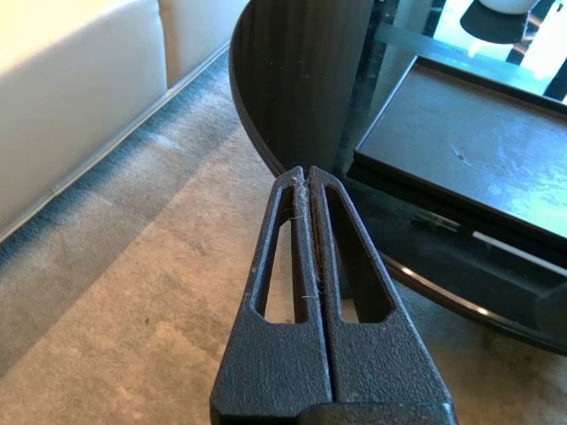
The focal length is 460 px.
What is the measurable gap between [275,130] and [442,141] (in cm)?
20.1

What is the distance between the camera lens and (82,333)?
0.823m

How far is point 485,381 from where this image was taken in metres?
0.835

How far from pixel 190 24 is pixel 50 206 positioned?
0.529 metres

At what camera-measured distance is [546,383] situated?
83.9 cm

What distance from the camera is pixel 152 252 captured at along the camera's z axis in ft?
3.165

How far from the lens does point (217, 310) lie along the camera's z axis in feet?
2.894

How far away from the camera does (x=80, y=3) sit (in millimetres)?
778

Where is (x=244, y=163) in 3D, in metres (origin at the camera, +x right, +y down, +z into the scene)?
(-0.100, -0.123, 1.159)

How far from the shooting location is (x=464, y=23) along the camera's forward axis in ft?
2.564

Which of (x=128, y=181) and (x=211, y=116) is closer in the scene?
(x=128, y=181)

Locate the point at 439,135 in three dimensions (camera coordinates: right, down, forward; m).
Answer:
(0.190, -0.094, 0.561)

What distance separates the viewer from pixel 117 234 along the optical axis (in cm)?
99.0

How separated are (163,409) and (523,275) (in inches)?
23.20

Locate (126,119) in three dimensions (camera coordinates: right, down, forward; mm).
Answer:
(-348, -204, 992)

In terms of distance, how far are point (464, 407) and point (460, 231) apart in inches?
18.90

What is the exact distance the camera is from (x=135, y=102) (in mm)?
1001

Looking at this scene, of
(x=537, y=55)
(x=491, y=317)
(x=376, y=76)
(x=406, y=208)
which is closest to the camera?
(x=491, y=317)

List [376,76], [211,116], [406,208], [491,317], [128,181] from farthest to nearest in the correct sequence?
[211,116] > [128,181] > [376,76] > [406,208] > [491,317]

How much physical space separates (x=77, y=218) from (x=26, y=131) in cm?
30.8

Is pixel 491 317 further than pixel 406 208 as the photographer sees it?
No

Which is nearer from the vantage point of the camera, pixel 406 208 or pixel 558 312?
pixel 558 312

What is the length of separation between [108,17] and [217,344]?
2.054 ft
